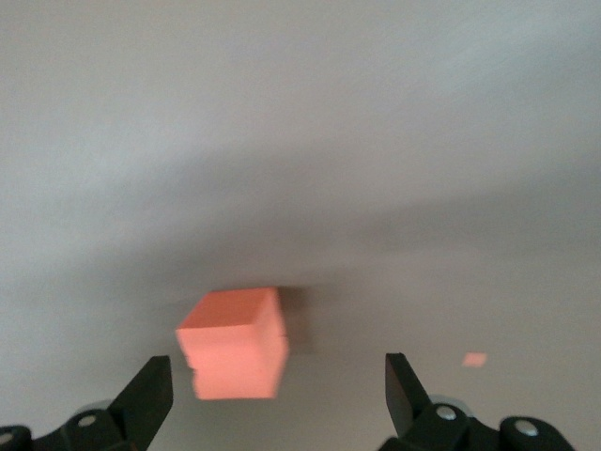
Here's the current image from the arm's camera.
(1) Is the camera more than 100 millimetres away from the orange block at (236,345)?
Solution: yes
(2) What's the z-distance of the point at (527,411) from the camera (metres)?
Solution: 0.306
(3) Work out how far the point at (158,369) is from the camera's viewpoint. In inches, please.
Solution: 5.3
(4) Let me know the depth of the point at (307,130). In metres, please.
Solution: 0.264
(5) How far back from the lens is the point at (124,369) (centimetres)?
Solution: 36.1
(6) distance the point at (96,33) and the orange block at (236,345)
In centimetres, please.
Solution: 24.6
